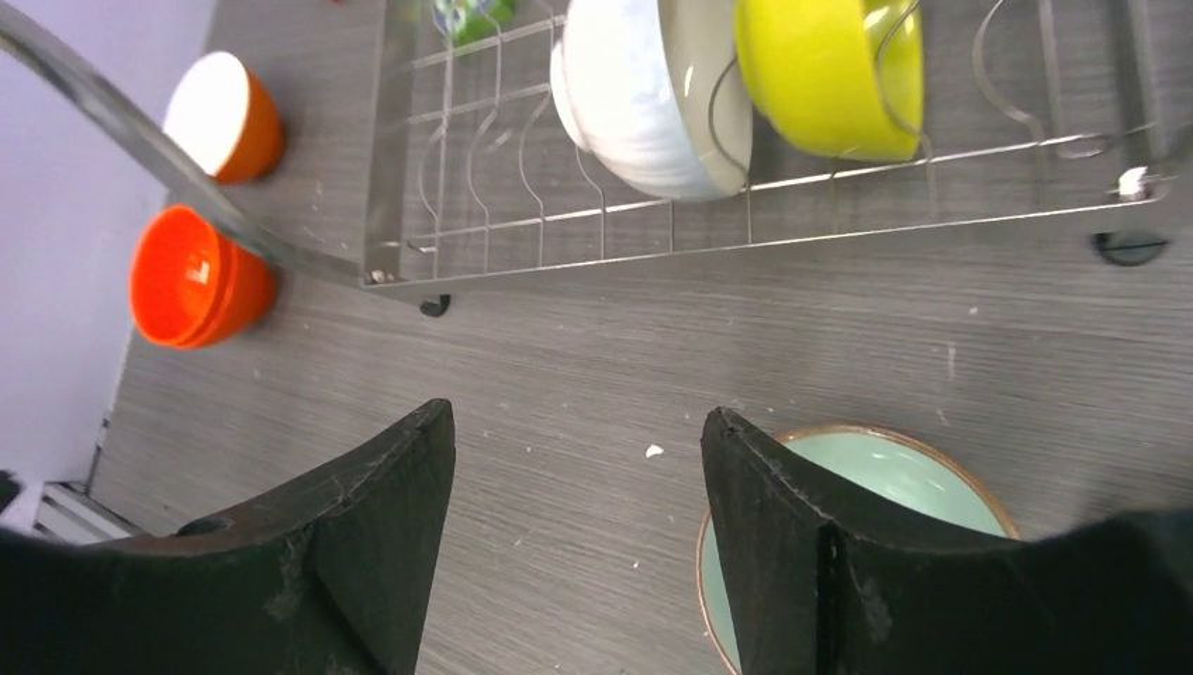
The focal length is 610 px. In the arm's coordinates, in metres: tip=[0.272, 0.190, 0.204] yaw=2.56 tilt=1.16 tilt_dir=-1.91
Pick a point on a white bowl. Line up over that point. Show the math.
White bowl: pixel (643, 52)
Where the gripper would land: (757, 453)
Offset right in the picture ~ 0.004 m
Offset up in the picture ~ 0.131 m
Picture right, in the arm's axes = (cos(yaw), sin(yaw)) = (cos(2.56), sin(2.56)) = (-0.836, 0.549)
Picture up, in the arm's axes = (-sin(yaw), cos(yaw)) = (-0.549, -0.836)
Move = offset right * picture right + offset up * picture up = 0.004 * (-0.836, 0.549) + 0.131 * (-0.549, -0.836) = (-0.075, -0.107) m
Goal = tip + move = (0.272, 0.190) + (-0.075, -0.107) = (0.197, 0.083) m
Length of the move = sqrt((-0.075)**2 + (-0.107)**2) = 0.131 m
Lined up before the move (within 0.02 m)? 0.131 >= 0.02, so no
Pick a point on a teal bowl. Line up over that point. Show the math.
Teal bowl: pixel (884, 460)
Where the gripper would land: (757, 453)
Offset right in the picture ~ 0.062 m
Offset up in the picture ~ -0.006 m
Picture right, in the arm's axes = (cos(yaw), sin(yaw)) = (cos(2.56), sin(2.56)) = (-0.836, 0.549)
Picture up, in the arm's axes = (-sin(yaw), cos(yaw)) = (-0.549, -0.836)
Move = offset right * picture right + offset up * picture up = 0.062 * (-0.836, 0.549) + (-0.006) * (-0.549, -0.836) = (-0.049, 0.039) m
Goal = tip + move = (0.272, 0.190) + (-0.049, 0.039) = (0.223, 0.229) m
Length of the move = sqrt((-0.049)**2 + 0.039**2) = 0.063 m
Lined up before the move (within 0.02 m)? 0.063 >= 0.02, so no
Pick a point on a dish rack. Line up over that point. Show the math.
Dish rack: pixel (1058, 111)
Where the gripper would land: (757, 453)
Offset right in the picture ~ 0.146 m
Offset up in the picture ~ 0.149 m
Picture right, in the arm's axes = (cos(yaw), sin(yaw)) = (cos(2.56), sin(2.56)) = (-0.836, 0.549)
Picture up, in the arm's axes = (-sin(yaw), cos(yaw)) = (-0.549, -0.836)
Move = offset right * picture right + offset up * picture up = 0.146 * (-0.836, 0.549) + 0.149 * (-0.549, -0.836) = (-0.204, -0.044) m
Goal = tip + move = (0.272, 0.190) + (-0.204, -0.044) = (0.068, 0.146) m
Length of the move = sqrt((-0.204)**2 + (-0.044)**2) = 0.209 m
Lined up before the move (within 0.02 m)? 0.209 >= 0.02, so no
